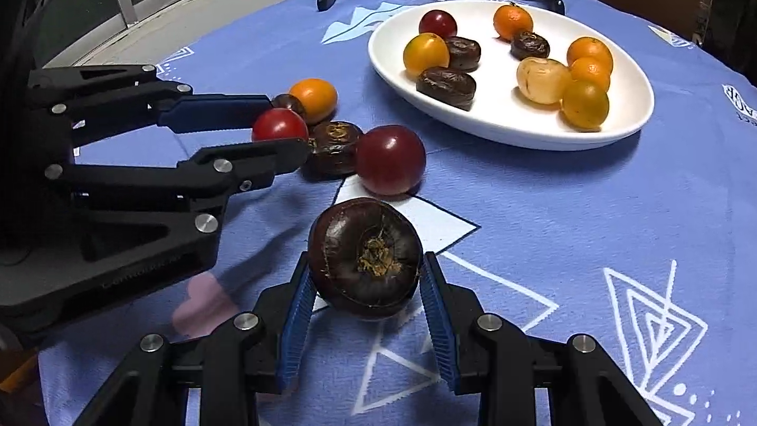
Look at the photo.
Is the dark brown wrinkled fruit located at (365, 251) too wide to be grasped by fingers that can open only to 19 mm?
yep
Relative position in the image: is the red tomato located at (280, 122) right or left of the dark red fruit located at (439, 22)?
left
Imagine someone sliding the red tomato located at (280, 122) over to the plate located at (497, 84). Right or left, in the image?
right
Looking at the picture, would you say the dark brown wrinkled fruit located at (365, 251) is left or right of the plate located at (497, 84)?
left
